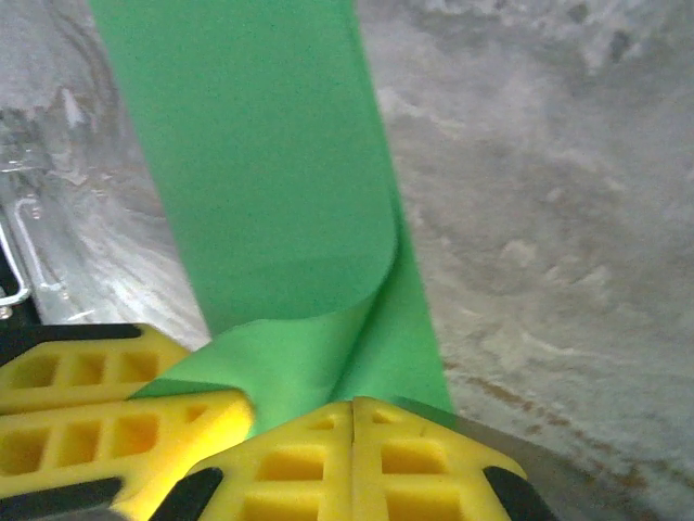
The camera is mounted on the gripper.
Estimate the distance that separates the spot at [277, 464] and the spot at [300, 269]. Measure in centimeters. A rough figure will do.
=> 5 cm.
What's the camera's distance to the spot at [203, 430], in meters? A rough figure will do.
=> 0.11 m.
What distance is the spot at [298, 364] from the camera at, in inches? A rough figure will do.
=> 4 in.
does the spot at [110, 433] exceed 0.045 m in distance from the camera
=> Yes.
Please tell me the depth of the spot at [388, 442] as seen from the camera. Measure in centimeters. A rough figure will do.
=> 7 cm.
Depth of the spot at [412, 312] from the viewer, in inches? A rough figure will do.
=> 3 in.
